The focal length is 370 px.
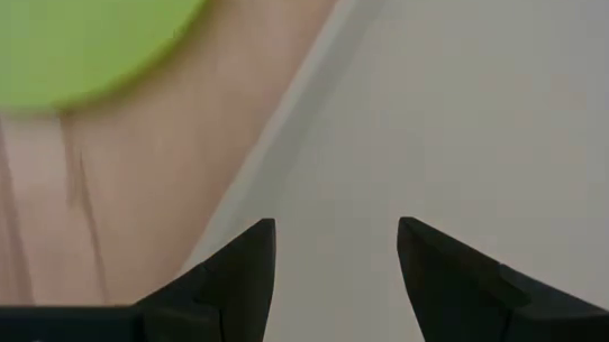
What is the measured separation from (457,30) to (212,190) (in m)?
0.17

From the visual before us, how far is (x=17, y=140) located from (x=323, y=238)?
0.637 ft

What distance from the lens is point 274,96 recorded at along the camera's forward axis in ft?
0.69

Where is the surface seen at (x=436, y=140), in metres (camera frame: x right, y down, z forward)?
(0.074, -0.017, 0.204)

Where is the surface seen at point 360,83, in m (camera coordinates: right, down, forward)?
(0.032, -0.050, 0.207)

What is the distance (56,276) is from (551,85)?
1.009ft

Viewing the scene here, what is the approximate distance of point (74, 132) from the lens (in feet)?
0.70

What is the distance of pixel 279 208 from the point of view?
0.679 ft

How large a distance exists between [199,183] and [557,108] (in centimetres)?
20.7

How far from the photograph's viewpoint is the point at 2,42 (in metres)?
0.21

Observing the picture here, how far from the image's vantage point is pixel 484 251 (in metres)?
0.20

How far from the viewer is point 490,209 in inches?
7.95

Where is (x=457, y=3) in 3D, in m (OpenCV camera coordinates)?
(0.087, -0.095, 0.205)

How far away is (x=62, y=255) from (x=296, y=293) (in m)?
0.14

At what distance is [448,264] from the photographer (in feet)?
0.25

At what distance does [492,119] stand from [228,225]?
16.1 centimetres

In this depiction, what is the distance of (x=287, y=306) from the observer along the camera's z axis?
0.670ft

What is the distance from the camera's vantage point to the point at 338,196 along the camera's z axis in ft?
0.68
